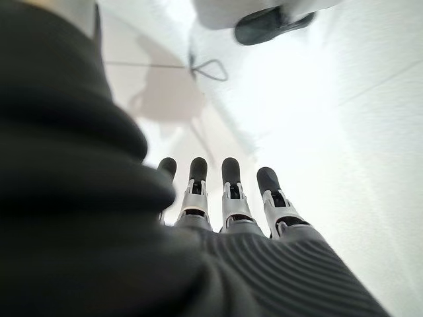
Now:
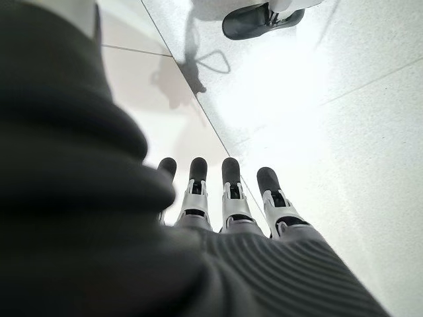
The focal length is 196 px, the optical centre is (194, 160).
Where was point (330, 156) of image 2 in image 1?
[355, 156]
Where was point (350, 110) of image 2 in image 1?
[373, 107]
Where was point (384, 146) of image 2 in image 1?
[411, 141]
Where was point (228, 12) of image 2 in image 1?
[238, 19]
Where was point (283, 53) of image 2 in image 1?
[298, 55]
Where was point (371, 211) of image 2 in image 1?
[403, 210]
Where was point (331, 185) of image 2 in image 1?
[358, 185]
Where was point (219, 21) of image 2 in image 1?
[230, 28]
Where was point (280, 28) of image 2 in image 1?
[291, 30]
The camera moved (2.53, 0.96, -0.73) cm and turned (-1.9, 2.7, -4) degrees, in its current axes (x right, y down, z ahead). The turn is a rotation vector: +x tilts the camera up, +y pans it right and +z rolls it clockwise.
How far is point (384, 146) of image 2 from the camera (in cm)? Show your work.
Same point in image 1: (411, 141)
Lens distortion: too large to triangulate
Estimated depth ≈ 50.4 cm
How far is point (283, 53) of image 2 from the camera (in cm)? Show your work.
Same point in image 1: (298, 55)
Lens distortion: small
Without the rotation = (298, 55) rotated by (1.9, -2.7, 4) degrees = (295, 56)
Parallax in x = 295 - 283 = 12 px
Pixels from centre = 295 - 194 = 101 px
Depth = (focal length * move right - pixels from centre * move ahead) / parallax = (196 * 2.53 - 101 * (-0.73)) / 12 = (495.88 - (-73.73)) / 12 = 569.61 / 12 = 47.5 cm
